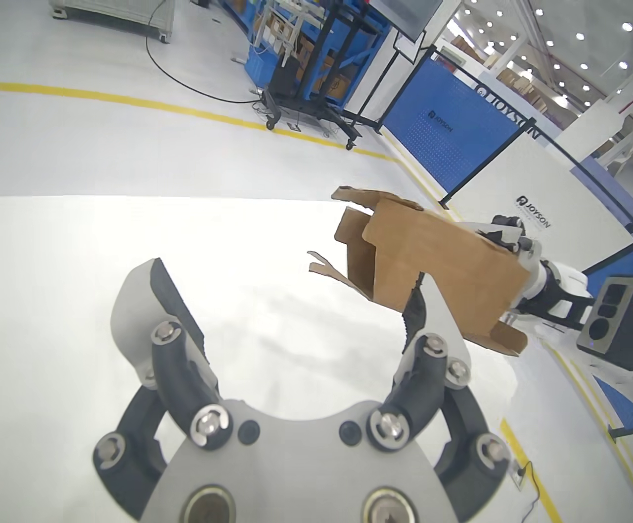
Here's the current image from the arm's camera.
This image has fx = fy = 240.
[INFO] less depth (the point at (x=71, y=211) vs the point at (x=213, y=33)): The point at (x=71, y=211).
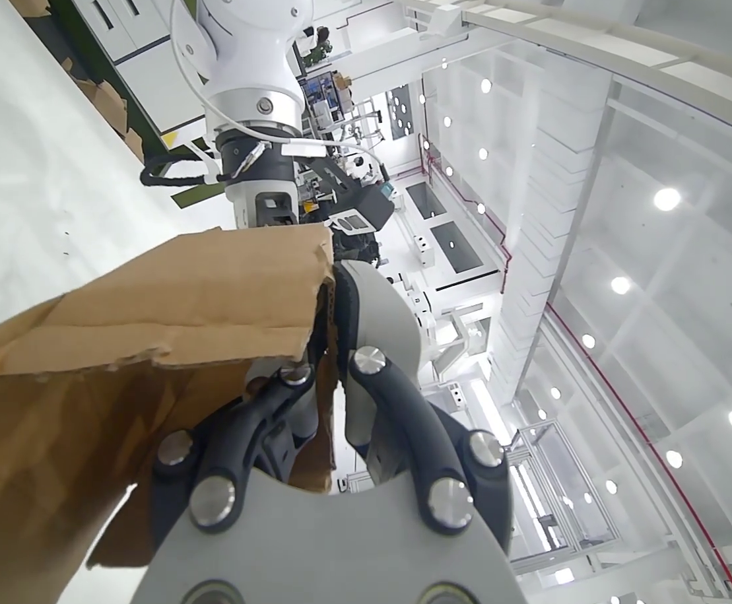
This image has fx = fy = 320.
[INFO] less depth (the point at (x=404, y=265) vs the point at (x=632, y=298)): The point at (x=632, y=298).
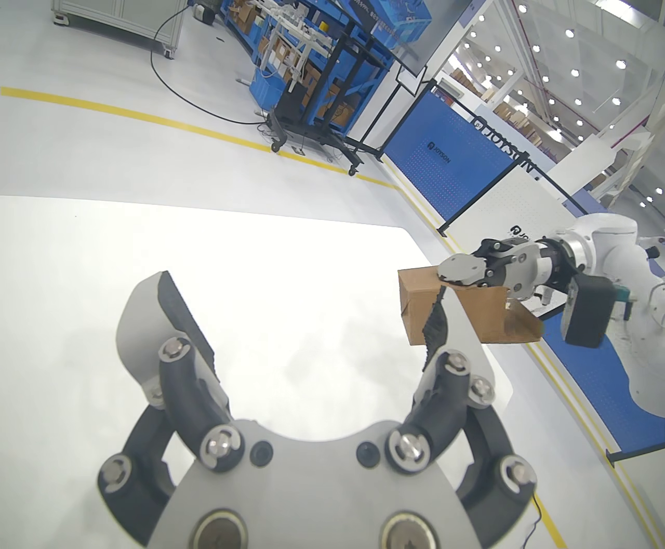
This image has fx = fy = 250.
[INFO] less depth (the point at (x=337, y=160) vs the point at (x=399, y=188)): The point at (x=337, y=160).
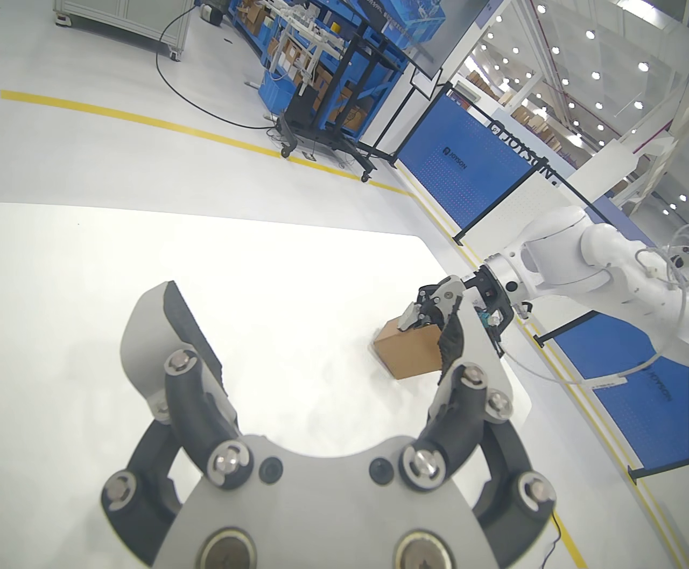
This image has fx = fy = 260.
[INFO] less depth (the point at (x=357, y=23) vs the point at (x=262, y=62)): The point at (x=357, y=23).
